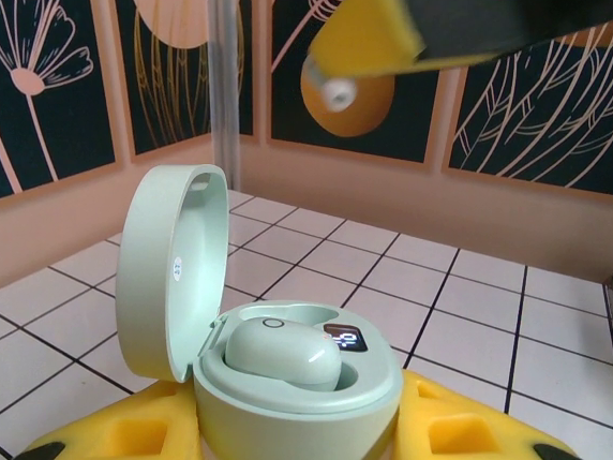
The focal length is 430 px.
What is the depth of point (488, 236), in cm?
72.6
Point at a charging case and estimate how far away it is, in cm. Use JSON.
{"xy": [292, 439], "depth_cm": 6.4}
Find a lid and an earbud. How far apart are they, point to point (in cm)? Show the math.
Lid: pixel (187, 267), depth ≈ 9.7 cm
Earbud: pixel (294, 353), depth ≈ 7.1 cm
Difference in the image plane ≈ 2.7 cm
Depth difference = 9.7 - 7.1 = 2.6 cm
Distance = sqrt(difference in the image plane^2 + depth difference^2) = sqrt(2.7^2 + 2.6^2) = 3.7 cm
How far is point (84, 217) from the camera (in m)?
0.658
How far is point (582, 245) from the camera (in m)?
0.661
